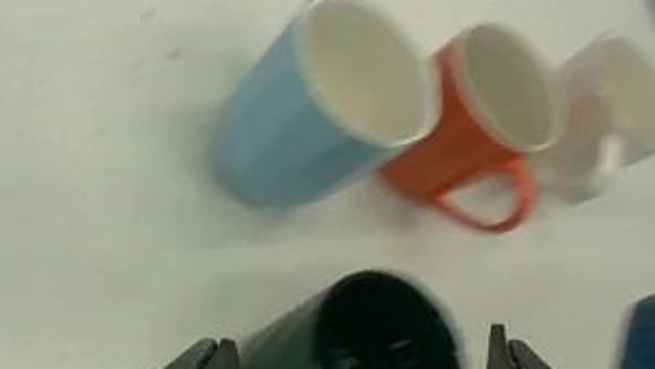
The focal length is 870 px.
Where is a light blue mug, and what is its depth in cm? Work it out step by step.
Location: (291, 152)
Edges: (215, 166), (405, 34)
Apparent size = √((405 − 215)² + (166 − 34)²) = 231 px
Actual size ≈ 12.1 cm
Distance = focal length × actual size ÷ apparent size = 870 × 12.1 ÷ 231 = 45.6 cm
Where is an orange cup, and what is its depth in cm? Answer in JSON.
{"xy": [489, 130], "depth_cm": 47.2}
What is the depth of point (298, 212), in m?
0.50
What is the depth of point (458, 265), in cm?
56.4
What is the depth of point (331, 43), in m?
0.43
